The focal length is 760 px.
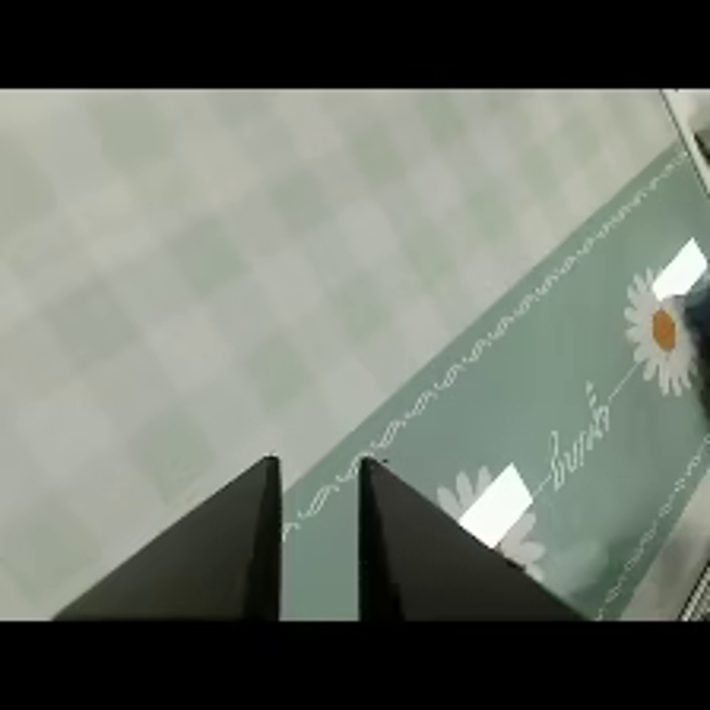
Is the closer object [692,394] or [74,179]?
[74,179]

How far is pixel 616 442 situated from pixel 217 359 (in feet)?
1.184

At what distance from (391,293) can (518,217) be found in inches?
6.00

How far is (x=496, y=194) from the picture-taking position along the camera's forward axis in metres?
0.569

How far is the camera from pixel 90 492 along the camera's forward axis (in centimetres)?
36.5

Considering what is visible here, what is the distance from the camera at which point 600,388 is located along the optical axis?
612 millimetres

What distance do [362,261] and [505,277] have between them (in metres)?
0.135

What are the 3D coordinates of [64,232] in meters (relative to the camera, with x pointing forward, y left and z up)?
(0.373, 0.130, 0.066)

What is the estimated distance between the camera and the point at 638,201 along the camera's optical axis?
68.9 cm

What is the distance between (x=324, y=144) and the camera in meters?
0.479

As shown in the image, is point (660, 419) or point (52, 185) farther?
point (660, 419)

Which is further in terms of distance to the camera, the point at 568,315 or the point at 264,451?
the point at 568,315

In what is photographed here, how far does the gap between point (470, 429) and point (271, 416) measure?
158 millimetres

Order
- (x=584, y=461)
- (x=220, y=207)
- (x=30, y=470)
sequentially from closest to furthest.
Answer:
(x=30, y=470), (x=220, y=207), (x=584, y=461)

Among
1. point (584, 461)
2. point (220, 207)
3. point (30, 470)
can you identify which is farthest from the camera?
point (584, 461)

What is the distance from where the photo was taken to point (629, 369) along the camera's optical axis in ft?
2.099

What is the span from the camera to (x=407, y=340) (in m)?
0.496

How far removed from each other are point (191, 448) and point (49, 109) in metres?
0.184

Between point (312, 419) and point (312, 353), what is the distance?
39 millimetres

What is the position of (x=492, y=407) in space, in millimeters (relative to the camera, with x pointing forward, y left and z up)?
(534, -114, -28)

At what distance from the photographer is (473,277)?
0.542 meters

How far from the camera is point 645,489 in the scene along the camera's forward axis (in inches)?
24.70

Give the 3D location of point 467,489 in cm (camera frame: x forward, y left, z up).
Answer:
(50.8, -9.1, -8.2)
